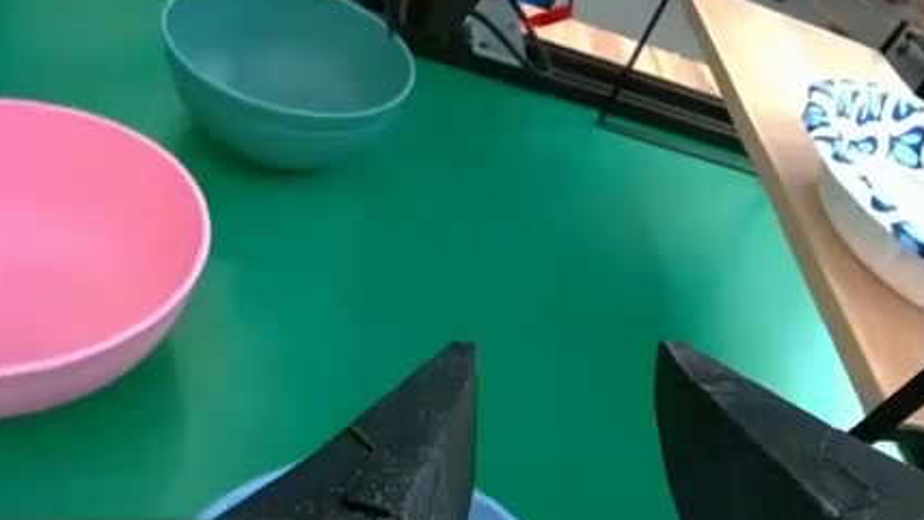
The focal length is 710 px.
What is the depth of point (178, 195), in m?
0.322
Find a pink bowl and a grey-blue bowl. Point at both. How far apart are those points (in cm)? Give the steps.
Pink bowl: at (18, 219), depth ≈ 32.8 cm
Grey-blue bowl: at (292, 67), depth ≈ 51.8 cm
Difference in the image plane ≈ 14.1 cm
Depth difference = 51.8 − 32.8 = 19.0 cm
Total distance = √(difference in the image plane² + depth difference²) = √(14.1² + 19.0²) = 23.7 cm
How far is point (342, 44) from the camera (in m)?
0.511
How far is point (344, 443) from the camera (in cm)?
7.3
